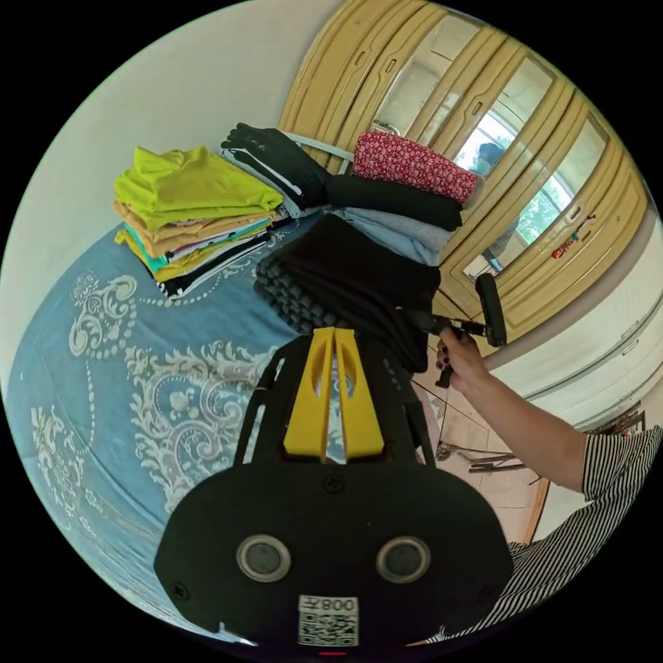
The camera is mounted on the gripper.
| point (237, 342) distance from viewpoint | 0.41 m |
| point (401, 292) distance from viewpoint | 0.54 m |
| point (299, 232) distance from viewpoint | 0.66 m |
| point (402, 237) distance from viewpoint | 0.61 m |
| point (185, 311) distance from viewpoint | 0.39 m |
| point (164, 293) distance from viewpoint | 0.39 m |
